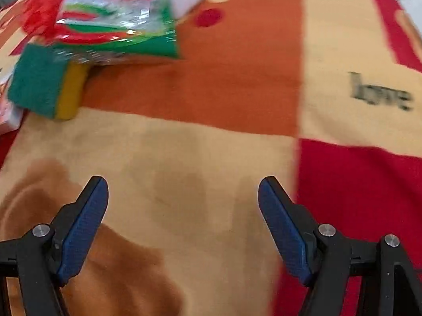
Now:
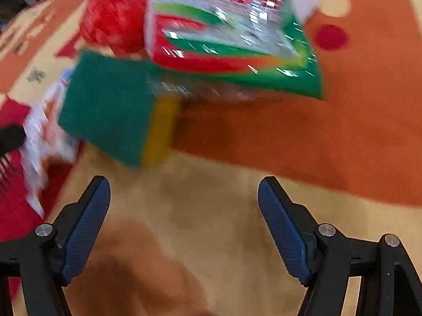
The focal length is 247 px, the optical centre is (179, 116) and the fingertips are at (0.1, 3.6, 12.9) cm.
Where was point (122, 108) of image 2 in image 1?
[46, 79]
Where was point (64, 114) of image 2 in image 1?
[11, 91]
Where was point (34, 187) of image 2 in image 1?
out of view
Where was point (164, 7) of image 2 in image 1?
[71, 7]
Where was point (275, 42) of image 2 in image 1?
[146, 22]
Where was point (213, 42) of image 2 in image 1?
[101, 25]
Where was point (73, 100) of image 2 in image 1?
[17, 80]
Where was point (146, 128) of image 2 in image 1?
[59, 89]
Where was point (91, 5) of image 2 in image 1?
[25, 9]
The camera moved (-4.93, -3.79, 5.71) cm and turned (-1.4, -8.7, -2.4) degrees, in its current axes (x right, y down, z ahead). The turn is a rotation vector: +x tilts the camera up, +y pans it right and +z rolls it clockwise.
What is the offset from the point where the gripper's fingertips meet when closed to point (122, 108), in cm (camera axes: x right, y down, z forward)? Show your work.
In image 1: (46, 79)
Lens distortion: too large to triangulate
Depth by eye ≈ 15.1 cm
Right of the camera = (x − centre x) × depth ÷ focal length = (122 − 179) × 15.1 ÷ 247 = -3.5 cm
Down from the camera = (y − centre y) × depth ÷ focal length = (108 − 116) × 15.1 ÷ 247 = -0.5 cm
From the fingertips = (right, down, depth) − fingertips = (-3.5, -0.5, 15.1) − (0.1, 3.6, 12.9) = (-3.6, -4.1, 2.2) cm
Between the fingers? no
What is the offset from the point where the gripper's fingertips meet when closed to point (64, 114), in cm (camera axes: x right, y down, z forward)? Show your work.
In image 1: (11, 91)
Lens distortion: too large to triangulate
Depth by eye ≈ 18.3 cm
Right of the camera ≈ -9.2 cm
Down from the camera ≈ -0.2 cm
From the fingertips = (right, down, depth) − fingertips = (-9.2, -0.2, 18.3) − (0.1, 3.6, 12.9) = (-9.3, -3.8, 5.4) cm
Between the fingers? no
